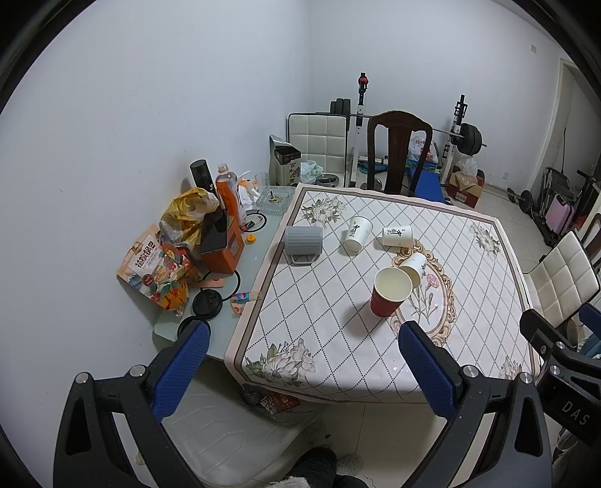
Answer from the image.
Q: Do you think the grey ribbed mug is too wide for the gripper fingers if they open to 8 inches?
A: no
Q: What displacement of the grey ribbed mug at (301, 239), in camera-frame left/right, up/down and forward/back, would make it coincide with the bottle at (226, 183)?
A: 8.8 inches left, then 6.7 inches up, then 0.7 inches forward
